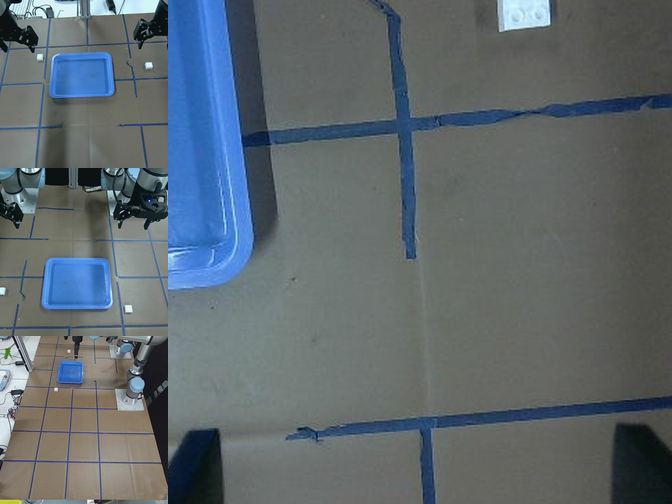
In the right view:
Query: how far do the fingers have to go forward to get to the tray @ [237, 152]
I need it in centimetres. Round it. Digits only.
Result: 30
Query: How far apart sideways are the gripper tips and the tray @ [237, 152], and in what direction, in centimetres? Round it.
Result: left: 10
